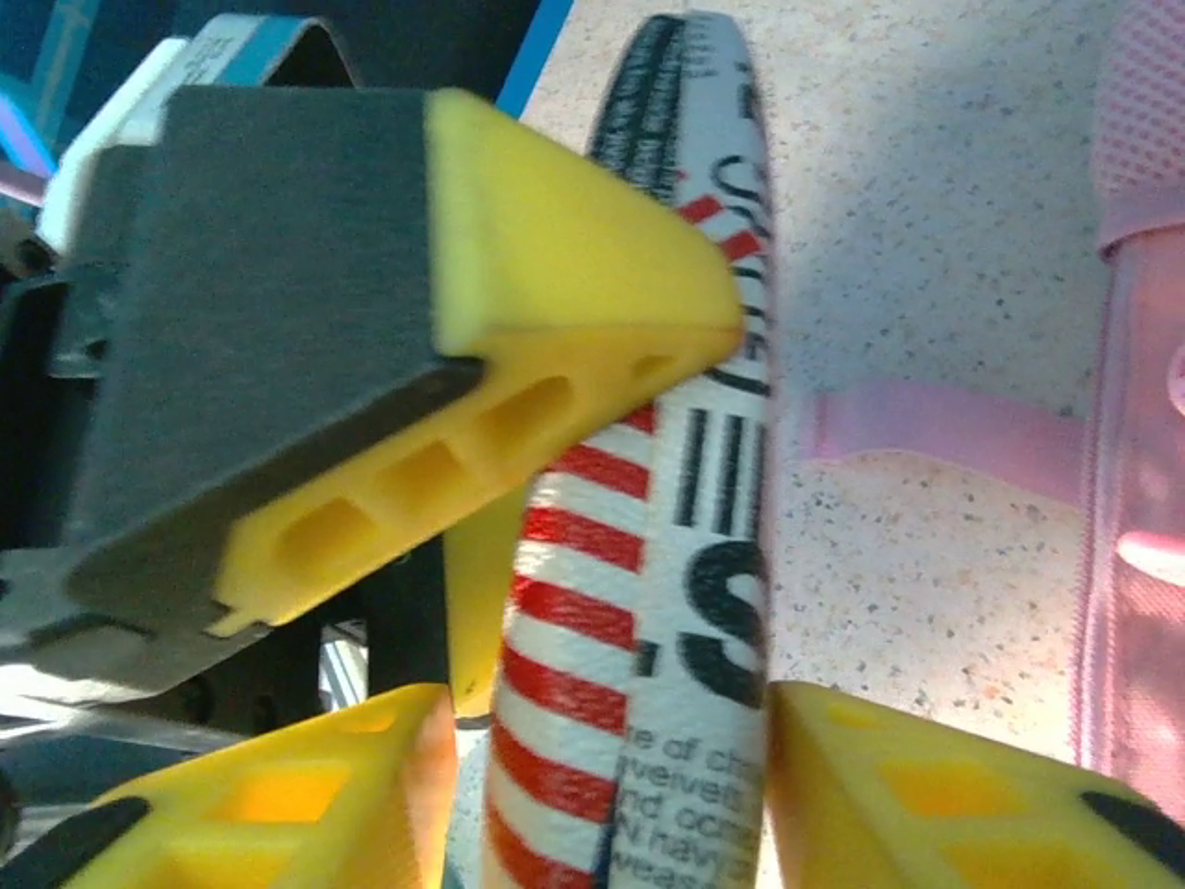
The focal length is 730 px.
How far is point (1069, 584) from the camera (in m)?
0.188
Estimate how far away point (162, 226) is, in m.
0.070
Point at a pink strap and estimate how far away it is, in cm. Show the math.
Location: (1006, 439)
Edges: (813, 411), (1079, 457)
Size in the image = √((1079 - 813)² + (457 - 411)²) = 270 px
Real size ≈ 8.4 cm
Distance from the camera = focal length · real size / size in the image = 730 · 8.4 / 270 = 22.7 cm
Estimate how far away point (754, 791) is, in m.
0.074
